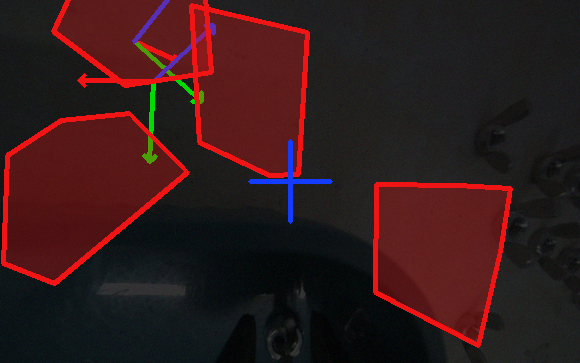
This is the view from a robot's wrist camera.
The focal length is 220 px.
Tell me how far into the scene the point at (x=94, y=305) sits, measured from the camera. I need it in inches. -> 3.7 in
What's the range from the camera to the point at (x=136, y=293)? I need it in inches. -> 3.8 in
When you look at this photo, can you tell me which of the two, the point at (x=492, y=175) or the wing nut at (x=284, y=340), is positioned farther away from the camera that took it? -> the point at (x=492, y=175)
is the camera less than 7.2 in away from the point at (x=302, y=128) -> yes
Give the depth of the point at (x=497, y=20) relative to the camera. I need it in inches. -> 4.6 in
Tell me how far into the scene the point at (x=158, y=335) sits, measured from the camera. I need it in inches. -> 3.9 in
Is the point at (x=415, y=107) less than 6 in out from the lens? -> yes
